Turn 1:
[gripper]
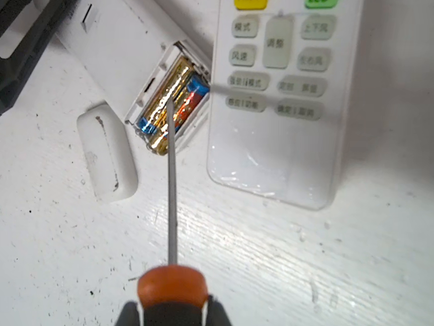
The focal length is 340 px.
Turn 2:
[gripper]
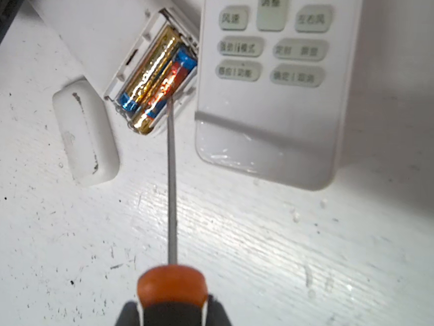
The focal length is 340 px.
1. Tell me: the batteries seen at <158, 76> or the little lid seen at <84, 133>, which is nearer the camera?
the batteries
